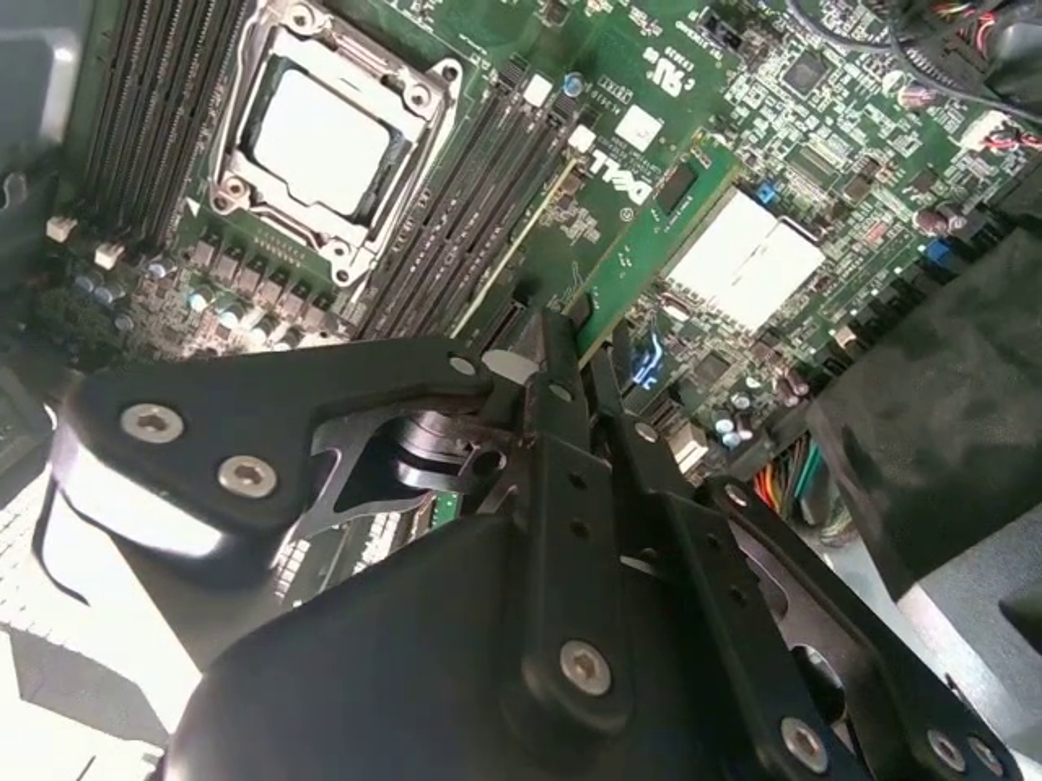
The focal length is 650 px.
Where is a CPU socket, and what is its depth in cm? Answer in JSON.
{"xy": [334, 130], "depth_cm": 23.6}
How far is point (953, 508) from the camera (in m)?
0.182
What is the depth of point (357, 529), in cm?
30.7
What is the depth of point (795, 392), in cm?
27.2
